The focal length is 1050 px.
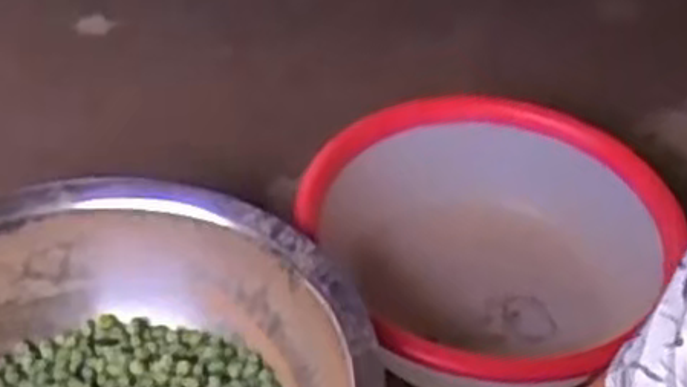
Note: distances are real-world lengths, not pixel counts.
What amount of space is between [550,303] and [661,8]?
64.2 centimetres

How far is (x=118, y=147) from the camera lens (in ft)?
4.152

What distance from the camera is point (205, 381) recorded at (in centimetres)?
93.5

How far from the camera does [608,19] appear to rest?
1.471 metres

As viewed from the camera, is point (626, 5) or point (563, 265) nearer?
point (563, 265)

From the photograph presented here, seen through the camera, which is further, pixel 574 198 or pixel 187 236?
pixel 574 198

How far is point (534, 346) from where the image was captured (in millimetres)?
1021

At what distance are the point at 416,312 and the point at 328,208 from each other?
133mm

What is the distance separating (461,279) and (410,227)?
0.239ft

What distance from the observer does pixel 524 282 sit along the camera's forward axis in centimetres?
105.0

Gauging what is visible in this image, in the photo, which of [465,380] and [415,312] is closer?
[465,380]

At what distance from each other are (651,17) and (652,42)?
0.117 feet

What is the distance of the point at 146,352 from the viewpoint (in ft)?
3.164

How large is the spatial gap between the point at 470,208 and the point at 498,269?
7.0cm

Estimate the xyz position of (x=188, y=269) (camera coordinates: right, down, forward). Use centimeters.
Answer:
(-14.3, 7.1, 97.3)

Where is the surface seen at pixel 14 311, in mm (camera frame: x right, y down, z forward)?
(-302, 108, 966)

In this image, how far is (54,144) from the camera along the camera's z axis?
4.352 ft

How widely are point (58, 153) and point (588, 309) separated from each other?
686 millimetres

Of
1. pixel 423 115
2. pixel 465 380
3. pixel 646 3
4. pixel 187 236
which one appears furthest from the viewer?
pixel 646 3

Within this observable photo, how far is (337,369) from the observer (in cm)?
86.5

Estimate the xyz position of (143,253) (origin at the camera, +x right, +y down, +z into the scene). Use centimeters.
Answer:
(-18.6, 5.5, 97.4)

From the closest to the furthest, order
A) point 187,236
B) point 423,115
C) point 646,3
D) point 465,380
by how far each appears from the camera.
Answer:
point 465,380, point 187,236, point 423,115, point 646,3

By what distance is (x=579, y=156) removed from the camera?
3.602 feet
